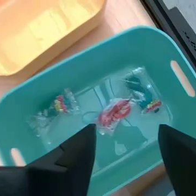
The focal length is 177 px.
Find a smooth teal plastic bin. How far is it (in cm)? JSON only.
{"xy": [193, 117], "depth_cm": 20.0}
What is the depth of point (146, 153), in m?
0.222
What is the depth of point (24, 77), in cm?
23.0
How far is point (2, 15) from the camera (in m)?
0.263
